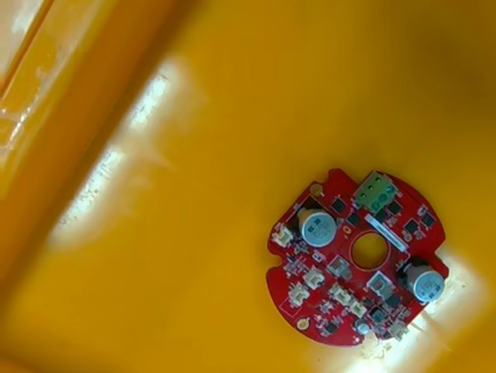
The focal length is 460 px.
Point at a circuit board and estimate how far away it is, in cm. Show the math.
Pixel: (322, 288)
Endpoints: (296, 328), (416, 190)
Size in the image = sqrt((416 - 296)**2 + (328 - 190)**2) = 183 px
True size ~ 9.0 cm
Depth = focal length * true size / size in the image = 460 * 9.0 / 183 = 22.6 cm
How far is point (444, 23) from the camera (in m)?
0.197
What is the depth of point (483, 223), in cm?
23.0
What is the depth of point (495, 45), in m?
0.201
